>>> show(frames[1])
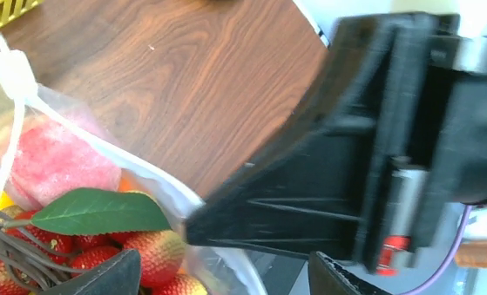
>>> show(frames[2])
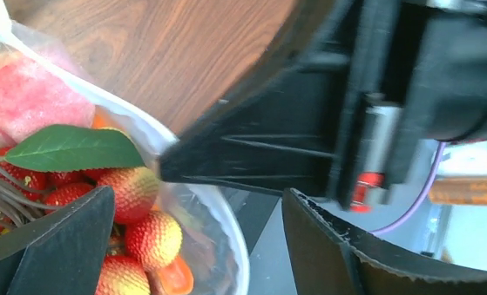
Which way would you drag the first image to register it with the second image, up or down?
up
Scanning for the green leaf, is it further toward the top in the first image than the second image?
no
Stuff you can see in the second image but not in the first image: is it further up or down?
down
